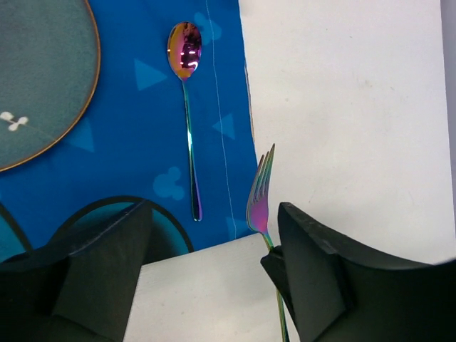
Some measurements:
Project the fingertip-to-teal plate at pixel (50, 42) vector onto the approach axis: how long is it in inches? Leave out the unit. 6.0
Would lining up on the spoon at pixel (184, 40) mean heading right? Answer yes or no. no
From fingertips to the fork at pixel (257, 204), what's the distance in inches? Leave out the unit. 1.6
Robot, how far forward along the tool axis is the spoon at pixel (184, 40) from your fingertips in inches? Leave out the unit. 7.8
